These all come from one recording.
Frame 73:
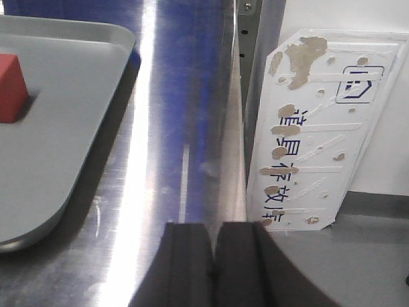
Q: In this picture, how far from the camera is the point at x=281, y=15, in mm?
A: The camera is separated from the point at x=281, y=15 by 785 mm.
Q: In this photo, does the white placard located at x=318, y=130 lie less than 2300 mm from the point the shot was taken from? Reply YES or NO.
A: YES
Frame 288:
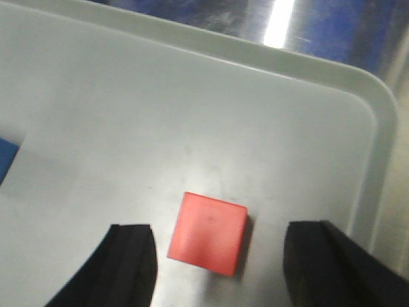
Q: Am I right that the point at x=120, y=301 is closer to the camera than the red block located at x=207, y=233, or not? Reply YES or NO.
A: YES
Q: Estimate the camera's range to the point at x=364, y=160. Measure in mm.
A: The distance between the lens and the point at x=364, y=160 is 235 mm.
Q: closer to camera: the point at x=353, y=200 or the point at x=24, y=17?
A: Between the point at x=353, y=200 and the point at x=24, y=17, the one that comes first in depth is the point at x=353, y=200.
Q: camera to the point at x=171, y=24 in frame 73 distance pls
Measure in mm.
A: The point at x=171, y=24 in frame 73 is at a depth of 440 mm.
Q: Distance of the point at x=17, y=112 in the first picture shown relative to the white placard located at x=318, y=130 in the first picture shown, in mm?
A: The white placard located at x=318, y=130 in the first picture shown and the point at x=17, y=112 in the first picture shown sit about 790 mm from each other.
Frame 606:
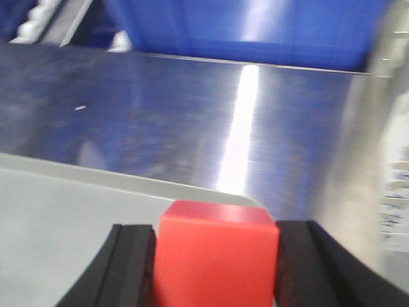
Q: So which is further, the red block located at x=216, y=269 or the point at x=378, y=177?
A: Of the red block located at x=216, y=269 and the point at x=378, y=177, the one farther from the camera is the point at x=378, y=177.
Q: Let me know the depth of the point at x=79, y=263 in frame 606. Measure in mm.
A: The z-distance from the camera to the point at x=79, y=263 in frame 606 is 356 mm.
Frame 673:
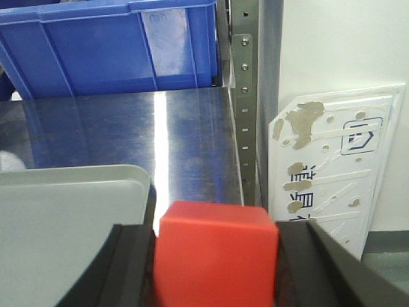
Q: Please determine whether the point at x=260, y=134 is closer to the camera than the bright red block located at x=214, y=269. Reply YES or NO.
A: NO
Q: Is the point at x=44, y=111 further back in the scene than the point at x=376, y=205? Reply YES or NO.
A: NO
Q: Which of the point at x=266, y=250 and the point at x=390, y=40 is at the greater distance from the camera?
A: When the point at x=266, y=250 and the point at x=390, y=40 are compared by camera distance, the farther is the point at x=390, y=40.
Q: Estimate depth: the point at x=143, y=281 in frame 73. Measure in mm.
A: The photo places the point at x=143, y=281 in frame 73 at a depth of 86 mm.
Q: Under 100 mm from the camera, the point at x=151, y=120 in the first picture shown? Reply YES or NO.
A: NO
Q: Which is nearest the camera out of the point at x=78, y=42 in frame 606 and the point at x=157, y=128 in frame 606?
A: In the depth comparison of the point at x=78, y=42 in frame 606 and the point at x=157, y=128 in frame 606, the closer one is the point at x=157, y=128 in frame 606.
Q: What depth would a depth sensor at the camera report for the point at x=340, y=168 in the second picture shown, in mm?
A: Looking through the camera, the point at x=340, y=168 in the second picture shown is about 235 mm away.
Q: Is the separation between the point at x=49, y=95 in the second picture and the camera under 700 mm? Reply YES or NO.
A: YES
